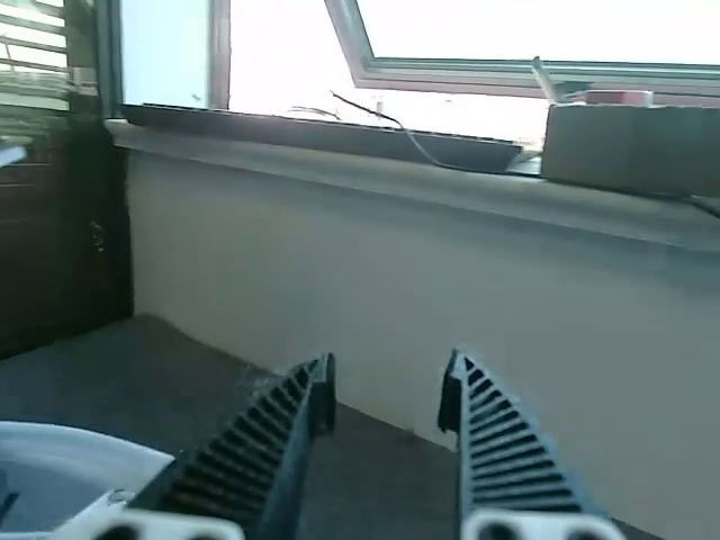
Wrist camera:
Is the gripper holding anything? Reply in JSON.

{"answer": "no"}

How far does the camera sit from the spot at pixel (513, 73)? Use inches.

37 inches

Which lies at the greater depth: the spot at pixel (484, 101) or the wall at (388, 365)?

The spot at pixel (484, 101)

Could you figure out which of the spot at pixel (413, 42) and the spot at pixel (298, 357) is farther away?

The spot at pixel (413, 42)

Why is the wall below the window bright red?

It isn't red; it's pale, off-white.

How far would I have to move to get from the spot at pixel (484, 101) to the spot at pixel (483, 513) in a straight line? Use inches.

41 inches

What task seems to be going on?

Unclear; the open gripper isn't handling anything.

